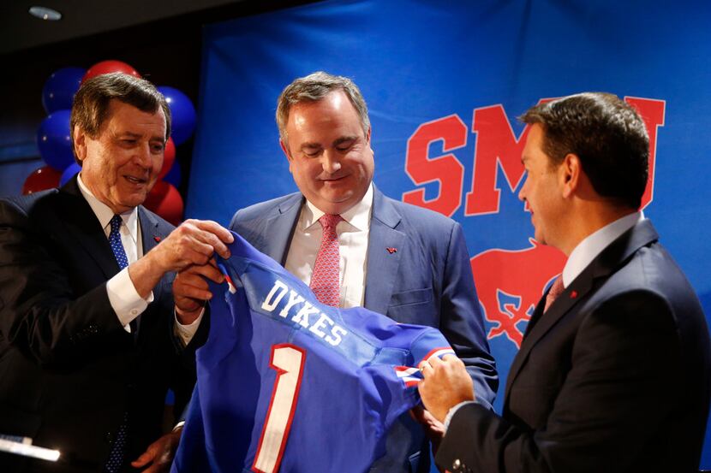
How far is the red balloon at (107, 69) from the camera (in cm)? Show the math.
Endpoints: (82, 78), (139, 74)
True span ≈ 33.8 cm
Span in the image = sqrt((139 - 82)^2 + (78 - 74)^2) = 57 px
Focal length ≈ 700 px
Distance = focal length * true span / span in the image = 700 * 33.8 / 57 = 415.1 cm
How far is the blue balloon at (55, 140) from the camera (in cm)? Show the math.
Endpoints: (56, 111), (62, 171)
True span ≈ 35.8 cm
Span in the image = sqrt((62 - 56)^2 + (171 - 111)^2) = 60 px
Distance = focal length * true span / span in the image = 700 * 35.8 / 60 = 417.7 cm
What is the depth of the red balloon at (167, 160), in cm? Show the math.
Endpoints: (171, 137), (161, 179)
True span ≈ 25.3 cm
Span in the image = sqrt((171 - 161)^2 + (179 - 137)^2) = 43 px
Distance = focal length * true span / span in the image = 700 * 25.3 / 43 = 411.9 cm
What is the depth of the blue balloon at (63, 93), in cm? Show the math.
Endpoints: (69, 67), (50, 113)
True span ≈ 31.6 cm
Span in the image = sqrt((69 - 50)^2 + (113 - 67)^2) = 50 px
Distance = focal length * true span / span in the image = 700 * 31.6 / 50 = 442.4 cm
